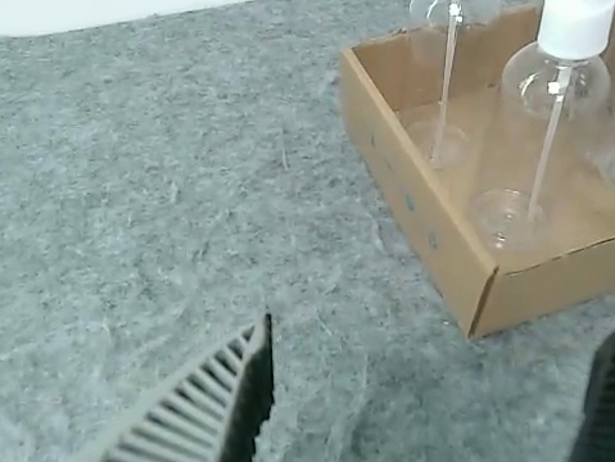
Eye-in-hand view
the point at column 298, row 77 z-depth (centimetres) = 36.5
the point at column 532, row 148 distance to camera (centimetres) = 22.5
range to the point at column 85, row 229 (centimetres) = 29.5
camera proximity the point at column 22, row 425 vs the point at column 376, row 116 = point at column 22, row 425
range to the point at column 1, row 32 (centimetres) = 40.5
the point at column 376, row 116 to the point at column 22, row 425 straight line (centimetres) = 19.7
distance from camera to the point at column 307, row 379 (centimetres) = 23.7
